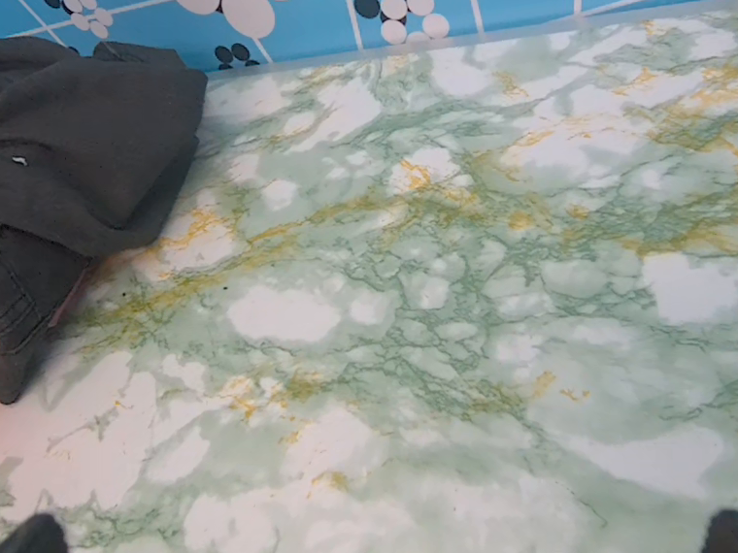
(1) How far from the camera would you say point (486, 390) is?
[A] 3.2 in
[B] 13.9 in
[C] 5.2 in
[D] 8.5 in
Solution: B
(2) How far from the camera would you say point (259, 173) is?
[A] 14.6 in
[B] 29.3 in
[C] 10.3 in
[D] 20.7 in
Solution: D
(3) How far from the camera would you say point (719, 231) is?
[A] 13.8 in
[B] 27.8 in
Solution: A
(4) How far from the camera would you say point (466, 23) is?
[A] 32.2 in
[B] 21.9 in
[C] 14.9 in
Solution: B
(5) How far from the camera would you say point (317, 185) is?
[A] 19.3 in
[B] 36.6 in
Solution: A
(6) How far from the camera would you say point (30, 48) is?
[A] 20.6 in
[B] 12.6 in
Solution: A
